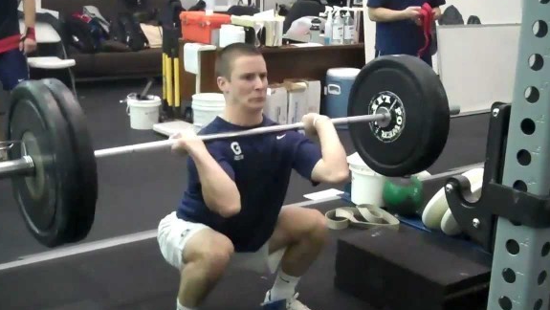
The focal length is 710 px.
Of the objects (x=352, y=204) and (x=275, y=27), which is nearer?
(x=352, y=204)

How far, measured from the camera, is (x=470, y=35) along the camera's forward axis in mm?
5652

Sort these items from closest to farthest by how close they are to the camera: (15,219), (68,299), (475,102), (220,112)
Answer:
(68,299)
(15,219)
(220,112)
(475,102)

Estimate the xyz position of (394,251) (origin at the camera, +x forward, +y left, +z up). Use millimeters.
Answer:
(2534, -429, -345)

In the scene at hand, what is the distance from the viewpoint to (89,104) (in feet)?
18.8

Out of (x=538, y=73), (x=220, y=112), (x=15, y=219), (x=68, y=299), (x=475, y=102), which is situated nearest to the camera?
(x=538, y=73)

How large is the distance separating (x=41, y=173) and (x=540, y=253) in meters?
1.15

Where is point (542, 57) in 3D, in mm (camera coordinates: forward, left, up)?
(1489, -565, 205)

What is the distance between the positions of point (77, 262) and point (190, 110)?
245 cm

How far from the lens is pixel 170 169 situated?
4046mm

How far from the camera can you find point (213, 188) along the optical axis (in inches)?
74.4

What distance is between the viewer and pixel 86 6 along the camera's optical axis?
21.9 feet

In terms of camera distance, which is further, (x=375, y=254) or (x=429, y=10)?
(x=429, y=10)

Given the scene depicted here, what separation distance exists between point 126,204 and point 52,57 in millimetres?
2469

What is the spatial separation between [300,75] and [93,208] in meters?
3.88

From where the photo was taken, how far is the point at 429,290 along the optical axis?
2342 mm

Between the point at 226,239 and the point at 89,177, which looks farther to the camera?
the point at 226,239

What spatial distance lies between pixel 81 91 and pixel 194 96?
201cm

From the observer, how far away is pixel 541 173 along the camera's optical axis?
1.52m

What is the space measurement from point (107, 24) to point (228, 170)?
4.99 m

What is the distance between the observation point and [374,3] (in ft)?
12.4

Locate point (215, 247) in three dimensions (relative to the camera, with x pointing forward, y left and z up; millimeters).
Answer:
(2026, 170, -264)

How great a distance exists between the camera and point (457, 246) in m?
2.63
